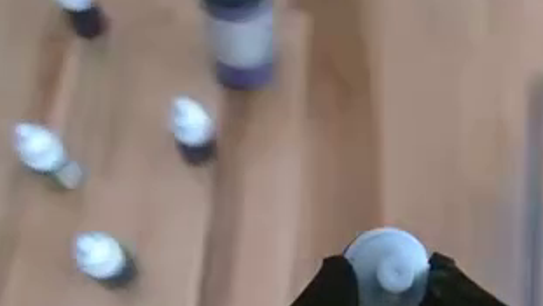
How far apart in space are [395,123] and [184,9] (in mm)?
140

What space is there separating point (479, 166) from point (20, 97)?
0.810 feet

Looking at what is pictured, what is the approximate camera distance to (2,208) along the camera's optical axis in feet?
0.953

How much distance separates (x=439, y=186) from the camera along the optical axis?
290 mm

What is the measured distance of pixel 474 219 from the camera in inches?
11.09

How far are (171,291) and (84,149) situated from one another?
8.9cm

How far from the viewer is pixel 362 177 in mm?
293

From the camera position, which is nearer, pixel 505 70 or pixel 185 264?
pixel 185 264

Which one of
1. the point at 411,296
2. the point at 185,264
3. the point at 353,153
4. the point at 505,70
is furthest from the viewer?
the point at 505,70

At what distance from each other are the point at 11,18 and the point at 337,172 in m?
0.204

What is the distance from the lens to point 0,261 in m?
0.279

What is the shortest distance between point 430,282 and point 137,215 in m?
0.218

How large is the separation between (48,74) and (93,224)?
9.2 cm

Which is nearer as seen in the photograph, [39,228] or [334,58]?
[39,228]

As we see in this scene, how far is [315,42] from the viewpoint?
33.0cm

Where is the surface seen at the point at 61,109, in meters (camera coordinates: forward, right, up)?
(0.314, -0.109, 0.022)

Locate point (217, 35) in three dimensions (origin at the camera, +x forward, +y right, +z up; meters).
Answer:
(0.280, -0.025, 0.056)

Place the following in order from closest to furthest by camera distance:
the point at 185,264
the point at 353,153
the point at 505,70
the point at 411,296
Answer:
1. the point at 411,296
2. the point at 185,264
3. the point at 353,153
4. the point at 505,70

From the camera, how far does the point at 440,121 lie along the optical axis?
1.006 ft

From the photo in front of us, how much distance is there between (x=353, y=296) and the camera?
0.086 meters

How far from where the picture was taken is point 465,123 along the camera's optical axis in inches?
12.04

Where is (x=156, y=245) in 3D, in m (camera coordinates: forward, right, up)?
(0.280, -0.055, -0.045)

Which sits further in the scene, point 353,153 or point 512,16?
point 512,16
